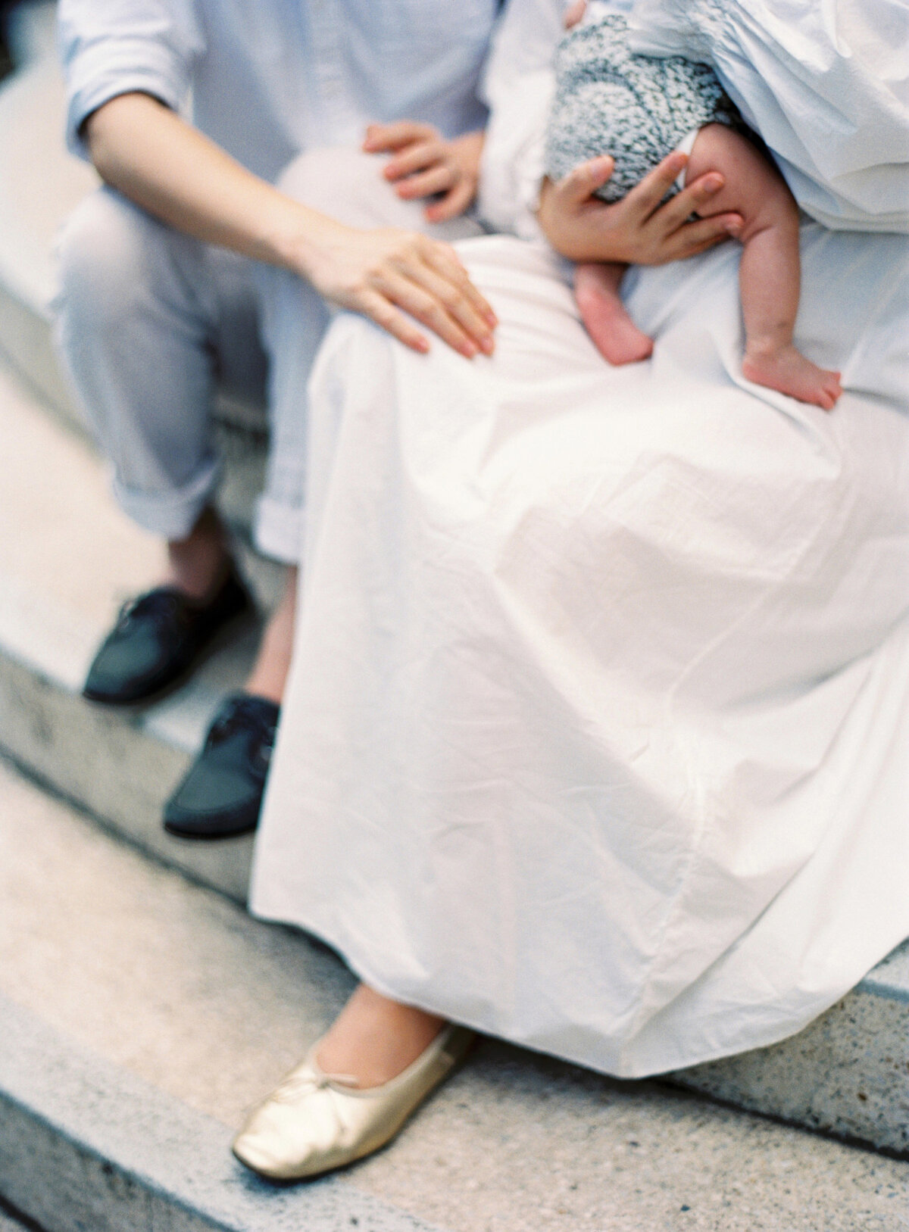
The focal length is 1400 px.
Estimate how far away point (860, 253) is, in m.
1.052
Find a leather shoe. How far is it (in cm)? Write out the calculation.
Location: (338, 1112)
Endpoints: (239, 1159), (470, 1041)
Size in the image = √((470 − 239)² + (1159 − 1041)²) = 259 px
Physical size ≈ 20.4 cm
Depth = focal length × physical size / size in the image = 1400 × 20.4 / 259 = 110.3 cm
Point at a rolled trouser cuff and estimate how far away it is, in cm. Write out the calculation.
Location: (169, 503)
Endpoints: (126, 514), (213, 489)
Size in the image = √((213 − 126)² + (514 − 489)²) = 91 px
Physical size ≈ 9.1 cm
Depth = focal length × physical size / size in the image = 1400 × 9.1 / 91 = 140.0 cm
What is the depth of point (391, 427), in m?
1.083
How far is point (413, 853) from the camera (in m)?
1.076
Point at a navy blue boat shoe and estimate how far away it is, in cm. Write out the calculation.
Location: (160, 640)
Endpoints: (82, 695), (243, 584)
Size in the image = √((243 − 82)² + (695 − 584)²) = 196 px
Physical size ≈ 19.5 cm
Depth = focal length × physical size / size in the image = 1400 × 19.5 / 196 = 139.3 cm
